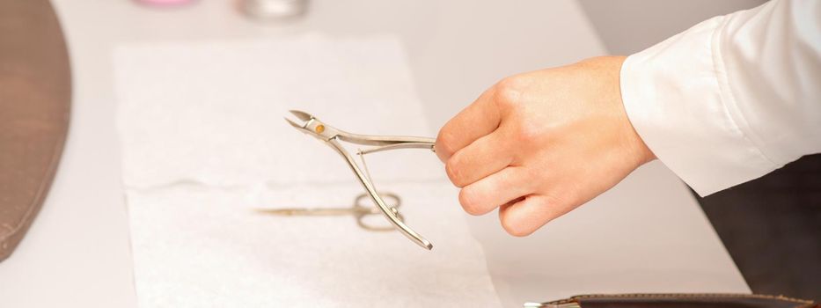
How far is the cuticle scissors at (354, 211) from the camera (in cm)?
100.5
